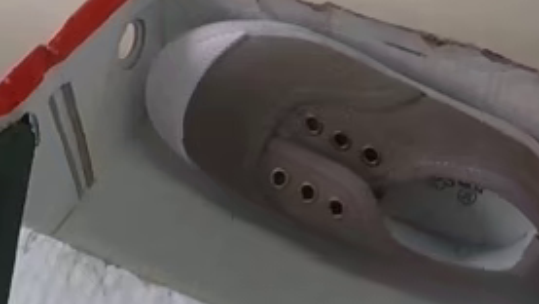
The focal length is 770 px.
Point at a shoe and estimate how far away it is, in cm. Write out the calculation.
Pixel: (392, 168)
Endpoints: (318, 230), (393, 72)
Size in pixels = sqrt((393 - 318)^2 + (230 - 72)^2) = 175 px
True size ≈ 6.5 cm
Distance from the camera = focal length * true size / size in pixels = 770 * 6.5 / 175 = 28.6 cm
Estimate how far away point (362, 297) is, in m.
0.28
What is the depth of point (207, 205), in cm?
31.4
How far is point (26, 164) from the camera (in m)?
0.10
